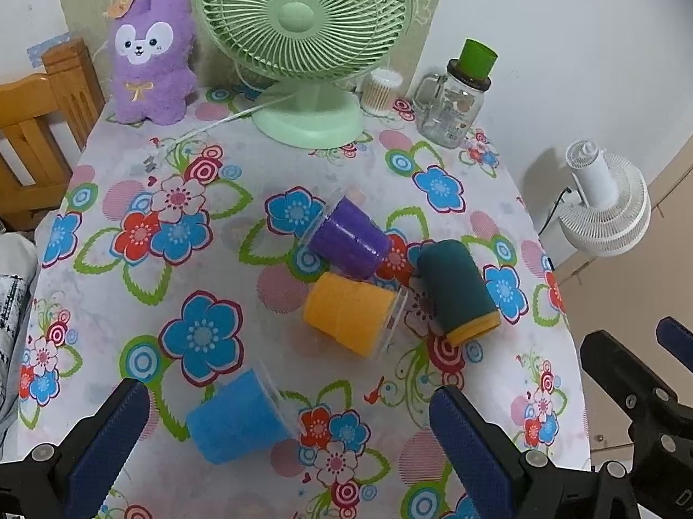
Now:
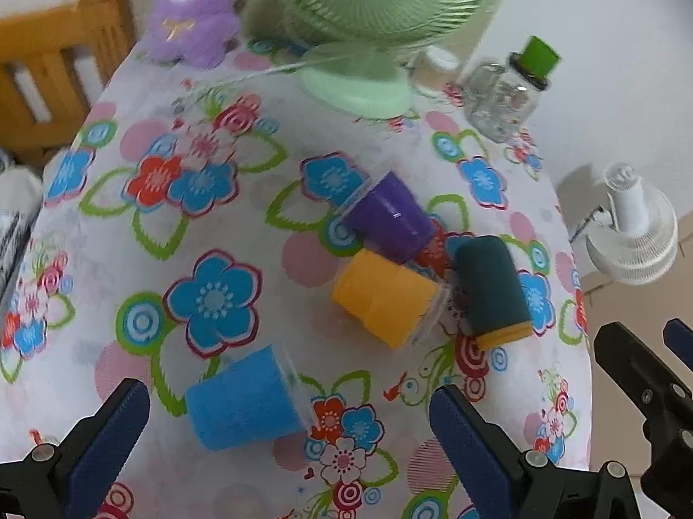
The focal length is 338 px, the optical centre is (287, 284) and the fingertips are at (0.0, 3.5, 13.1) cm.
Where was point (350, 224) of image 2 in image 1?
[314, 251]
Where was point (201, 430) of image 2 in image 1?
[203, 446]
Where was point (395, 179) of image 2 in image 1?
[349, 204]
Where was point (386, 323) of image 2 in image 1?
[356, 335]
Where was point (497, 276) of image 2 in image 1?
[460, 276]
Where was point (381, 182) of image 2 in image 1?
[335, 209]
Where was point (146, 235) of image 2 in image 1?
[136, 285]
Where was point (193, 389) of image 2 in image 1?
[192, 414]
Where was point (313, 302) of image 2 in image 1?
[289, 326]
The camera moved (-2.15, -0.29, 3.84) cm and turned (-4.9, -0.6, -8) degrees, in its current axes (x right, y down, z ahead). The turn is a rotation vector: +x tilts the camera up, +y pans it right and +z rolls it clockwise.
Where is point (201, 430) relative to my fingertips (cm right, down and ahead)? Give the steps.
Same point in image 1: (203, 446)
Lens distortion: too large to triangulate
Depth by eye ≈ 20.9 cm
Right of the camera ≈ -5.8 cm
Down from the camera ≈ 10.0 cm
Offset = (right, down, depth) - fingertips = (-5.8, 10.0, 20.9) - (0.0, 3.5, 13.1) = (-5.8, 6.5, 7.8) cm
If I closed now, would that point be between the fingertips? no
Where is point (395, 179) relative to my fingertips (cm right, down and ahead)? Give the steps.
Same point in image 1: (349, 204)
Lens distortion: too large to triangulate
Depth by eye ≈ 28.0 cm
Right of the camera ≈ 9.6 cm
Down from the camera ≈ -9.4 cm
Offset = (right, down, depth) - fingertips = (9.6, -9.4, 28.0) - (0.0, 3.5, 13.1) = (9.6, -12.9, 14.9) cm
If I closed now, would that point be between the fingertips? no
